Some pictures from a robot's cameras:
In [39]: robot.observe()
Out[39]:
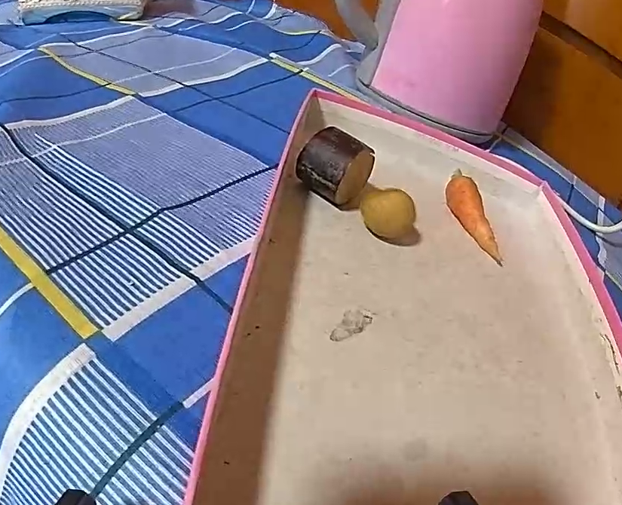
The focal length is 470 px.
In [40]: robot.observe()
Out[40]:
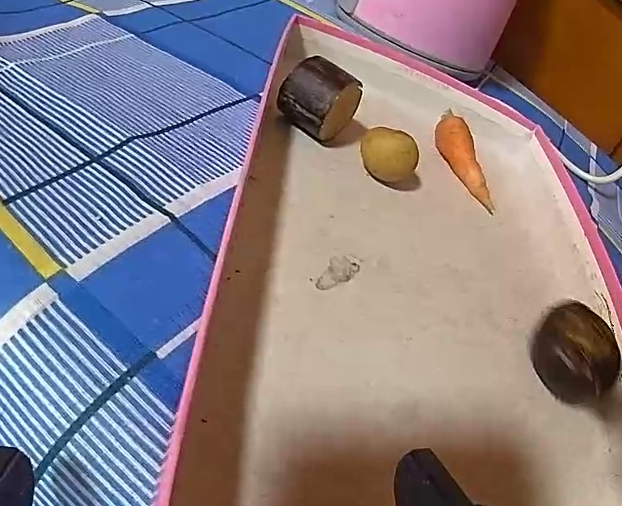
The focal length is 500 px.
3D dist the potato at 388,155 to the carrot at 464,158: 7.0 cm
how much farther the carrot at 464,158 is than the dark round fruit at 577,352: 9.6 cm
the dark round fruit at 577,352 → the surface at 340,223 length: 11.0 cm
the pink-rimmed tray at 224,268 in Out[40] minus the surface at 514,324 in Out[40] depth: -7.6 cm
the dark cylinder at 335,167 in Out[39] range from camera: 23.2 cm
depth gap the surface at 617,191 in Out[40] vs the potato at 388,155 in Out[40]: 20.6 cm
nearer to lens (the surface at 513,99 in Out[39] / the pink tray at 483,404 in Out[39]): the pink tray at 483,404 in Out[39]
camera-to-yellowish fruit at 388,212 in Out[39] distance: 23.1 cm
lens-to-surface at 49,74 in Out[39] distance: 32.4 cm
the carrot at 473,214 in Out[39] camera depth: 27.1 cm
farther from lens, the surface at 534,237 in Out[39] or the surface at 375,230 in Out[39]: the surface at 534,237 in Out[39]
